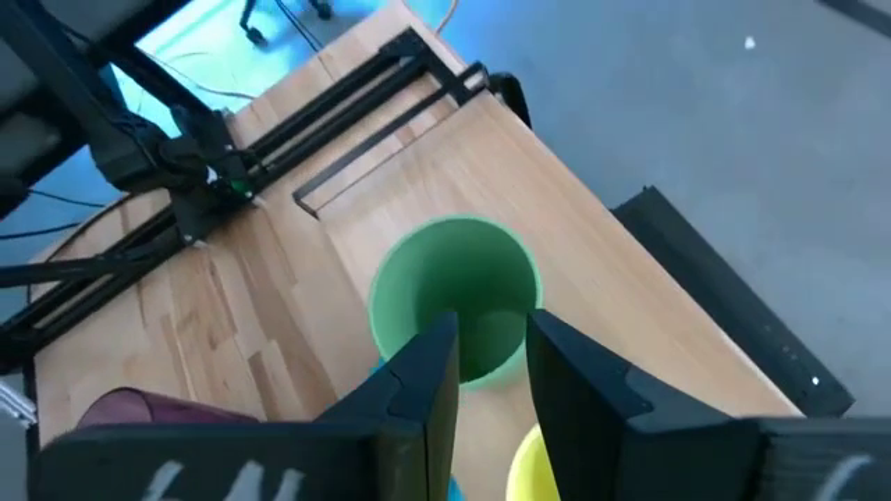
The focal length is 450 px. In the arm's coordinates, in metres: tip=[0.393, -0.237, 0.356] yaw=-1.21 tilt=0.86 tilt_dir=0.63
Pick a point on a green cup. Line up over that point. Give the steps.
Green cup: pixel (460, 269)
Spot straight below the gripper: (581, 437)
Gap right in the picture ~ -0.048 m
Gap up in the picture ~ 0.078 m
Picture right, in the arm's axes = (cos(yaw), sin(yaw)) = (cos(-1.21), sin(-1.21)) = (0.353, -0.936)
Picture up, in the arm's axes = (-sin(yaw), cos(yaw)) = (0.936, 0.353)
Move = gap right * picture right + gap up * picture up = -0.048 * (0.353, -0.936) + 0.078 * (0.936, 0.353) = (0.056, 0.072) m
New position = tip + move = (0.393, -0.237) + (0.056, 0.072) = (0.449, -0.165) m
Distance to move = sqrt(0.056**2 + 0.072**2) = 0.091 m
Lined up to begin with (within 0.02 m)? 0.091 >= 0.02, so no
